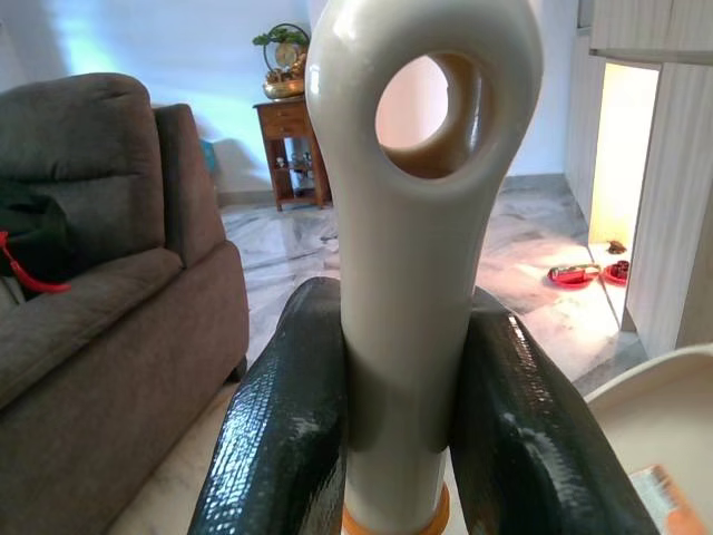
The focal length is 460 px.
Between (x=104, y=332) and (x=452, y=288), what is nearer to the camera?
(x=452, y=288)

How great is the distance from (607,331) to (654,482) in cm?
106.5

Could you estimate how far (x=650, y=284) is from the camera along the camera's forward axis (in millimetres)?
1113

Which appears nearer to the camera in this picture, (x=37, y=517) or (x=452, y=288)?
(x=452, y=288)

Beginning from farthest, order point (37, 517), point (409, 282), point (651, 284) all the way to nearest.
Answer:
point (651, 284) > point (37, 517) > point (409, 282)

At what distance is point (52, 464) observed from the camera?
0.792 m

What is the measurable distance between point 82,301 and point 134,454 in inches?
12.70

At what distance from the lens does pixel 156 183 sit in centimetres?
99.0

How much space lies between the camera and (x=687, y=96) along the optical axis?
0.918 metres

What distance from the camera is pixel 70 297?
84.8 cm

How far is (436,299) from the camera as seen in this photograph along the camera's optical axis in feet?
0.209

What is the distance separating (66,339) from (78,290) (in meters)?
0.101

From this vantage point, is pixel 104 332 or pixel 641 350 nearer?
pixel 104 332

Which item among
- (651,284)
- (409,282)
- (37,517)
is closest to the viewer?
(409,282)

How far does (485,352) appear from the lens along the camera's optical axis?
0.232 feet

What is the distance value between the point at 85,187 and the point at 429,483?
1055mm

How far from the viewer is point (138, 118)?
0.939 meters

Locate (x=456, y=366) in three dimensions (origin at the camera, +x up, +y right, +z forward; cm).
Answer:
(-1.6, 1.6, 7.3)

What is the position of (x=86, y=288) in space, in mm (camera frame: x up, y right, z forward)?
(-40, -518, 867)

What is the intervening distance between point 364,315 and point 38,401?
0.931m

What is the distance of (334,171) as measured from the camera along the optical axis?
62 mm

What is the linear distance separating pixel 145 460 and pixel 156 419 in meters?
0.083

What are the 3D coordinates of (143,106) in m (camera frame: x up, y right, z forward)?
(0.335, -0.449, 0.949)
